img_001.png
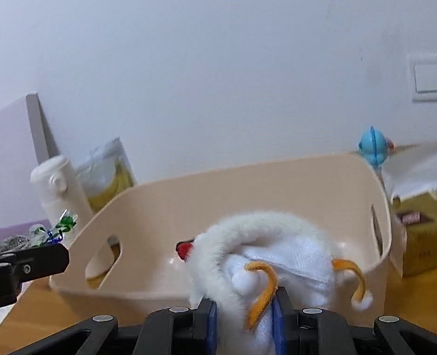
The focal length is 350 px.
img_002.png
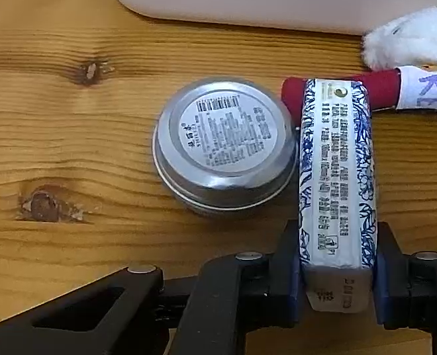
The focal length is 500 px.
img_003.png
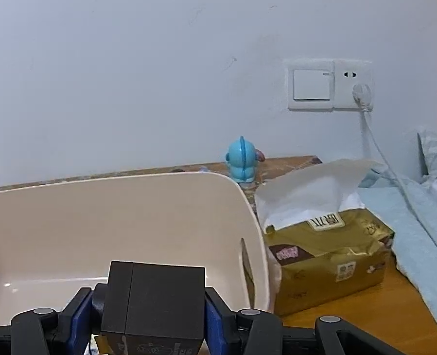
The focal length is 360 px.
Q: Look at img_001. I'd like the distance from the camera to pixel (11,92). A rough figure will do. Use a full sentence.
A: As far as I can tell, pixel (11,92) is 75 centimetres from the camera.
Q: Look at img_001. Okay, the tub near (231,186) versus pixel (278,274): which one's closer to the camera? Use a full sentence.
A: Between the tub near (231,186) and pixel (278,274), the one that comes first in depth is pixel (278,274).
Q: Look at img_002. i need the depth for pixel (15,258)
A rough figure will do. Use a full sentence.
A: In camera coordinates, pixel (15,258) has a depth of 17 centimetres.
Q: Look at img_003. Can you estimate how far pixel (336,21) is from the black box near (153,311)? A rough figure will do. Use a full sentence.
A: distance from the black box near (153,311) to pixel (336,21) is roughly 59 centimetres
